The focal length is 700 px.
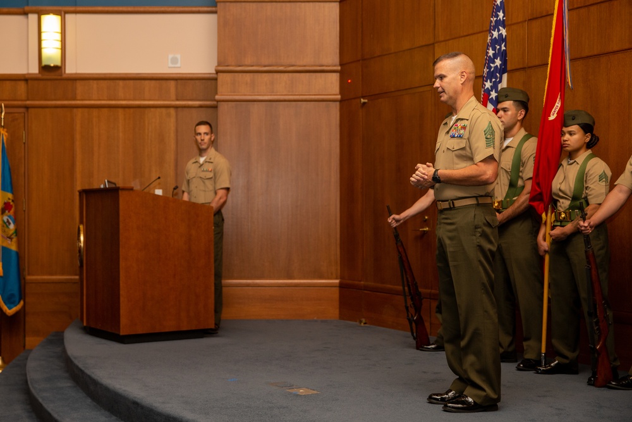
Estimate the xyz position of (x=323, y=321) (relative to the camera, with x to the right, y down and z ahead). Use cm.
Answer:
(6, 93, 592)

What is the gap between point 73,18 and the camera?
252 inches

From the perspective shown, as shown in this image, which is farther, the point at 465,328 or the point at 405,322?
the point at 405,322

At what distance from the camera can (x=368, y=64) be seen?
228 inches

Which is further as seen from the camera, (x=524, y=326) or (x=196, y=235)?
(x=196, y=235)

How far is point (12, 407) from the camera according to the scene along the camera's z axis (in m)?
4.05

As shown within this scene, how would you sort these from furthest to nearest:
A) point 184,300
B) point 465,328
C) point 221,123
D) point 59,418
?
point 221,123
point 184,300
point 59,418
point 465,328

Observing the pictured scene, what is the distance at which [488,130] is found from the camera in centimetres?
285

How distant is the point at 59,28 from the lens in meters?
6.35

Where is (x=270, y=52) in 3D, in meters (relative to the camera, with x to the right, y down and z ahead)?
(-0.40, -1.39, 6.14)

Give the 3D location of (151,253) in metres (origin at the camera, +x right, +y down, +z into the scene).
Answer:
(-1.10, 0.28, 4.66)

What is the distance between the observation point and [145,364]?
3.93 m

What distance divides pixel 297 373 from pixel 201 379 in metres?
0.51

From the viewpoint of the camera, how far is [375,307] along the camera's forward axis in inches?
223

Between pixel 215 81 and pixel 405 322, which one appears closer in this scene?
pixel 405 322

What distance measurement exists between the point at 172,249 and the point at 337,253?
5.80 feet

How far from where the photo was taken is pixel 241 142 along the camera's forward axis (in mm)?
6094

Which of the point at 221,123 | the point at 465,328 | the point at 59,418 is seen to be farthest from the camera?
the point at 221,123

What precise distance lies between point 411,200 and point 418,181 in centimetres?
250

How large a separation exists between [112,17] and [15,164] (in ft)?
5.32

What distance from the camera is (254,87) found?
20.1 ft

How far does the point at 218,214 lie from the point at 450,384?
8.27 ft

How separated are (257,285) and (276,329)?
726 millimetres
